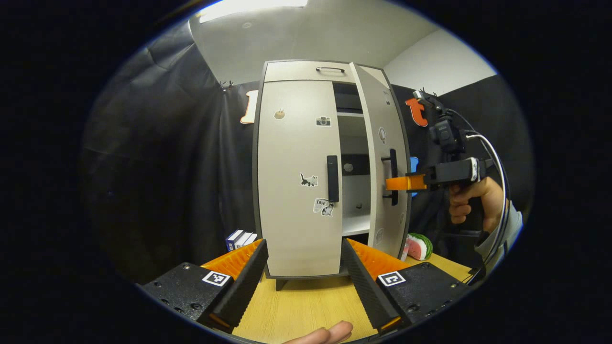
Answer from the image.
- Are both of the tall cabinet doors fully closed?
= No, the door on the right is open.
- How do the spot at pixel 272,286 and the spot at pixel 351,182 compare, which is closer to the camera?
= spot at pixel 272,286
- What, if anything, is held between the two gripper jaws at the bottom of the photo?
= Nothing
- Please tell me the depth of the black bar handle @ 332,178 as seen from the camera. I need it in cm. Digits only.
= 40.2
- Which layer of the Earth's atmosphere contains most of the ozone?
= The stratosphere
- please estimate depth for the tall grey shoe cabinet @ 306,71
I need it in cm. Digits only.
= 45.7
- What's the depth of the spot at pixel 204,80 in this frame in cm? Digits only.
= 56.2
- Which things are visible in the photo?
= The photo shows a pale cabinet with stickers and dark handles, gripper devices with orange fingers, human hands, dark curtains and a wooden surface.
